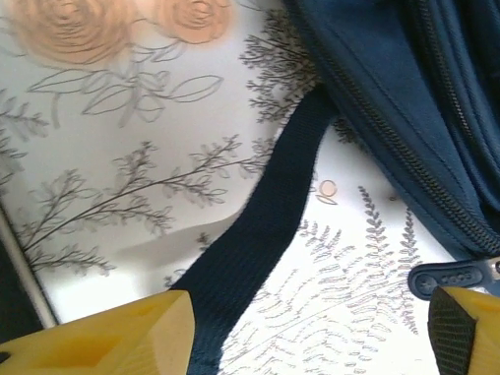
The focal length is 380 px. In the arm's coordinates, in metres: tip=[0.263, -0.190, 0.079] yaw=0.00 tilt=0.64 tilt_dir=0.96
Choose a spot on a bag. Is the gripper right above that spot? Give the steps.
Bag: pixel (462, 44)
Where the gripper would land: (264, 271)
Gap right in the picture: about 0.063 m
Gap up in the picture: about 0.078 m
Picture right, in the arm's axes = (cos(yaw), sin(yaw)) = (cos(0.00), sin(0.00)) = (1.000, 0.000)
Picture up, in the arm's axes = (-sin(yaw), cos(yaw)) = (0.000, 1.000)
Move = gap right * picture right + gap up * picture up = 0.063 * (1.000, 0.000) + 0.078 * (0.000, 1.000) = (0.063, 0.078) m
Goal = tip + move = (0.263, -0.190) + (0.063, 0.078) = (0.326, -0.112) m
Distance to move = sqrt(0.063^2 + 0.078^2) = 0.100 m
Lined up (within 0.02 m)? 0.100 >= 0.02, so no
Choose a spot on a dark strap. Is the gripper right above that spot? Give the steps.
Dark strap: pixel (222, 281)
Where the gripper would land: (264, 271)
Gap right in the picture: about -0.014 m
Gap up in the picture: about -0.002 m
Picture right, in the arm's axes = (cos(yaw), sin(yaw)) = (cos(0.00), sin(0.00)) = (1.000, 0.000)
Picture up, in the arm's axes = (-sin(yaw), cos(yaw)) = (0.000, 1.000)
Move = gap right * picture right + gap up * picture up = -0.014 * (1.000, 0.000) + (-0.002) * (0.000, 1.000) = (-0.014, -0.002) m
Goal = tip + move = (0.263, -0.190) + (-0.014, -0.002) = (0.249, -0.192) m
Distance to move = sqrt((-0.014)^2 + (-0.002)^2) = 0.014 m
Lined up (within 0.02 m)? 0.014 < 0.02, so yes
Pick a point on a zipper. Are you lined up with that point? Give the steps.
Zipper: pixel (490, 244)
Where the gripper would land: (264, 271)
Gap right in the picture: about 0.071 m
Gap up in the picture: about 0.008 m
Picture right, in the arm's axes = (cos(yaw), sin(yaw)) = (cos(0.00), sin(0.00)) = (1.000, 0.000)
Picture up, in the arm's axes = (-sin(yaw), cos(yaw)) = (0.000, 1.000)
Move = gap right * picture right + gap up * picture up = 0.071 * (1.000, 0.000) + 0.008 * (0.000, 1.000) = (0.071, 0.008) m
Goal = tip + move = (0.263, -0.190) + (0.071, 0.008) = (0.334, -0.182) m
Distance to move = sqrt(0.071^2 + 0.008^2) = 0.071 m
Lined up (within 0.02 m)? 0.071 >= 0.02, so no
